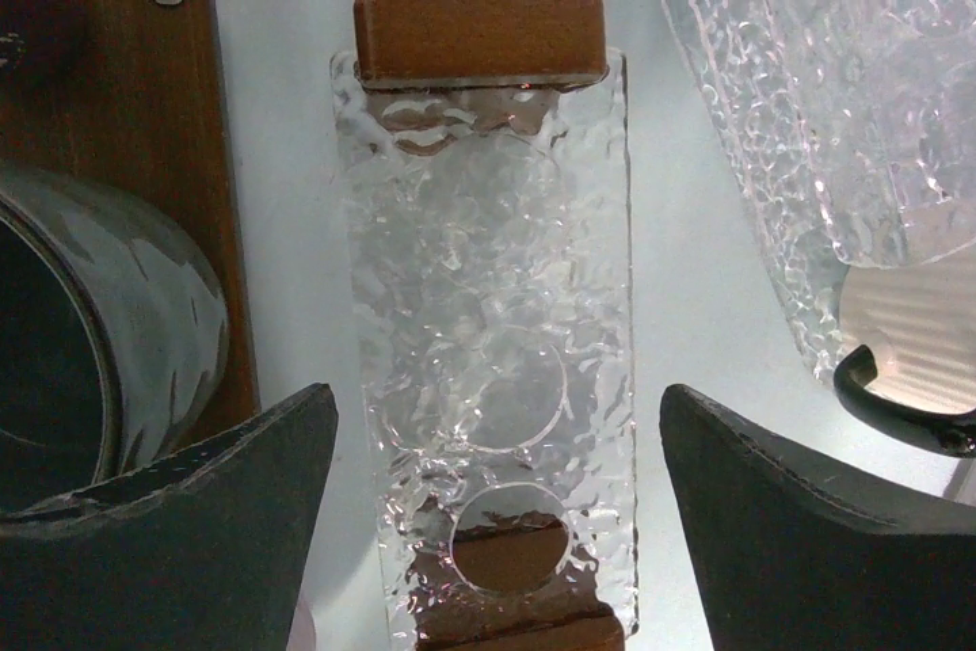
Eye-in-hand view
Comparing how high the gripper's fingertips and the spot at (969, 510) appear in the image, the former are higher.
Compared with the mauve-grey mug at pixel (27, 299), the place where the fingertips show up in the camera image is lower.
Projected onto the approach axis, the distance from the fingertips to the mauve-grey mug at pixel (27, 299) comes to 0.029 m.
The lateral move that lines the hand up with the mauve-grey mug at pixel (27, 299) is 0.133 m left.
